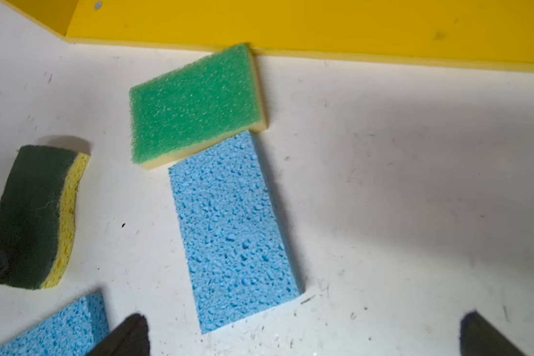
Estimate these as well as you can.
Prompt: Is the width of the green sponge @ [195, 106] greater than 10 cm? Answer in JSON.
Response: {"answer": false}

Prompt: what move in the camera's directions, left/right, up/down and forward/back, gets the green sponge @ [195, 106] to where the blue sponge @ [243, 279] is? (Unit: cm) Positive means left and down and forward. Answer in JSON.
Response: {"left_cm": -4.7, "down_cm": 11.6, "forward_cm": -4.1}

